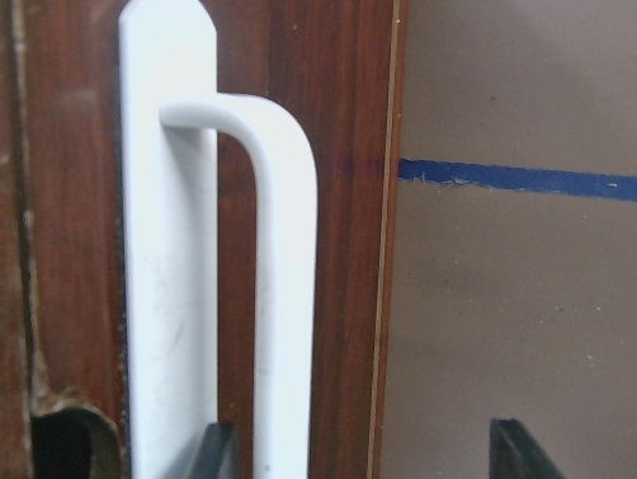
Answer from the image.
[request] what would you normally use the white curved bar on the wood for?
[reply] gripping to pull or push something open or shut
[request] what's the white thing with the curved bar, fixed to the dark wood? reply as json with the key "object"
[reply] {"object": "handle"}
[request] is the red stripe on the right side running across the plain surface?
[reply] there's a stripe running across it, but it's blue, not red.
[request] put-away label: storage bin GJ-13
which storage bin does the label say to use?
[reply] the label says to use bin GJ-13.
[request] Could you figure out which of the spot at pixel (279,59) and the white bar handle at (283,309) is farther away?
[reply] spot at pixel (279,59)
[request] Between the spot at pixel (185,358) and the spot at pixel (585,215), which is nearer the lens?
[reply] spot at pixel (185,358)
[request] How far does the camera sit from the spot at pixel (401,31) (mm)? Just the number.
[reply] 256
